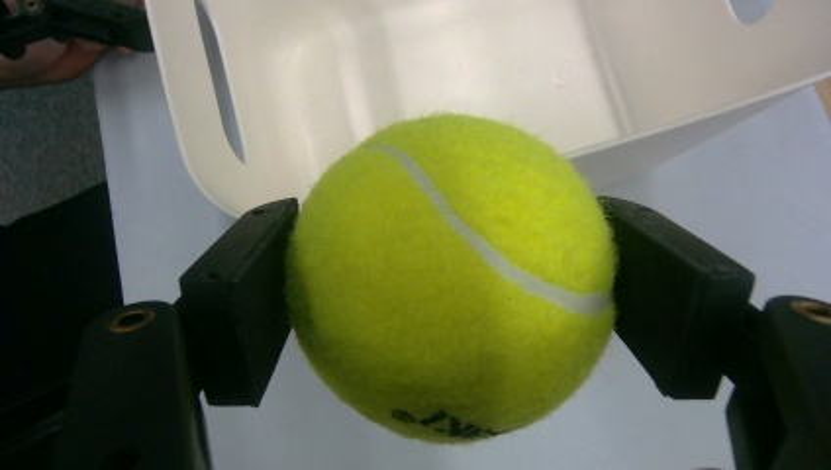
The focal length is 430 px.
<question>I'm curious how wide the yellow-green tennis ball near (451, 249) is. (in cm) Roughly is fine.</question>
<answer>6 centimeters</answer>
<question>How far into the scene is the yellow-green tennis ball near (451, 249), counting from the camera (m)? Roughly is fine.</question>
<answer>0.07 meters</answer>
